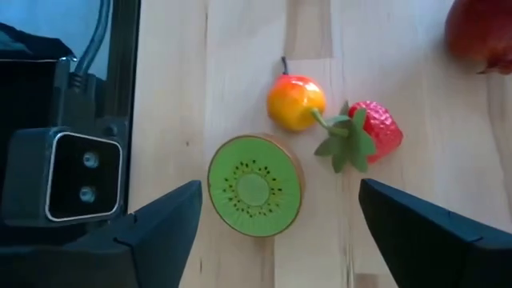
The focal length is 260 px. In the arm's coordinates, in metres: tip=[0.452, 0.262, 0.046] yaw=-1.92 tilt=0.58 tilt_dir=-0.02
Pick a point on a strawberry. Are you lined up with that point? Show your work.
Strawberry: pixel (376, 127)
Spot straight below the gripper: (289, 188)
Gap right in the picture ≈ 0.042 m
Gap up in the picture ≈ 0.029 m
Picture right, in the arm's axes = (cos(yaw), sin(yaw)) = (cos(-1.92), sin(-1.92)) = (-0.342, -0.940)
Picture up, in the arm's axes = (-sin(yaw), cos(yaw)) = (0.940, -0.342)
Move = gap right × picture right + gap up × picture up = 0.042 × (-0.342, -0.940) + 0.029 × (0.940, -0.342) = (0.013, -0.049) m
New position = tip + move = (0.452, 0.262) + (0.013, -0.049) = (0.465, 0.213) m
Length of the move = √(0.013² + (-0.049)²) = 0.051 m
Lined up (within 0.02 m)? 0.051 ≥ 0.02, so no
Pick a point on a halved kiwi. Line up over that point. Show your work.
Halved kiwi: pixel (255, 196)
Spot straight below the gripper: (289, 188)
Gap right in the picture ≈ -0.017 m
Gap up in the picture ≈ -0.004 m
Picture right, in the arm's axes = (cos(yaw), sin(yaw)) = (cos(-1.92), sin(-1.92)) = (-0.342, -0.940)
Picture up, in the arm's axes = (-sin(yaw), cos(yaw)) = (0.940, -0.342)
Move = gap right × picture right + gap up × picture up = -0.017 × (-0.342, -0.940) + (-0.004) × (0.940, -0.342) = (0.002, 0.017) m
New position = tip + move = (0.452, 0.262) + (0.002, 0.017) = (0.454, 0.279) m
Length of the move = √(0.002² + 0.017²) = 0.017 m
Lined up before the move (within 0.02 m)? 0.017 < 0.02, so yes
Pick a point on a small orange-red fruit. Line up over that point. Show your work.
Small orange-red fruit: pixel (295, 101)
Spot straight below the gripper: (289, 188)
Gap right in the picture ≈ 0.003 m
Gap up in the picture ≈ 0.045 m
Picture right, in the arm's axes = (cos(yaw), sin(yaw)) = (cos(-1.92), sin(-1.92)) = (-0.342, -0.940)
Picture up, in the arm's axes = (-sin(yaw), cos(yaw)) = (0.940, -0.342)
Move = gap right × picture right + gap up × picture up = 0.003 × (-0.342, -0.940) + 0.045 × (0.940, -0.342) = (0.041, -0.018) m
New position = tip + move = (0.452, 0.262) + (0.041, -0.018) = (0.493, 0.244) m
Length of the move = √(0.041² + (-0.018)²) = 0.045 m
Lined up before the move (within 0.02 m)? 0.045 ≥ 0.02, so no
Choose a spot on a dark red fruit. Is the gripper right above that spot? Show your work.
Dark red fruit: pixel (480, 36)
Spot straight below the gripper: (289, 188)
Gap right in the picture ≈ 0.093 m
Gap up in the picture ≈ 0.072 m
Picture right, in the arm's axes = (cos(yaw), sin(yaw)) = (cos(-1.92), sin(-1.92)) = (-0.342, -0.940)
Picture up, in the arm's axes = (-sin(yaw), cos(yaw)) = (0.940, -0.342)
Move = gap right × picture right + gap up × picture up = 0.093 × (-0.342, -0.940) + 0.072 × (0.940, -0.342) = (0.036, -0.112) m
New position = tip + move = (0.452, 0.262) + (0.036, -0.112) = (0.488, 0.150) m
Length of the move = √(0.036² + (-0.112)²) = 0.118 m
Lined up (within 0.02 m)? 0.118 ≥ 0.02, so no
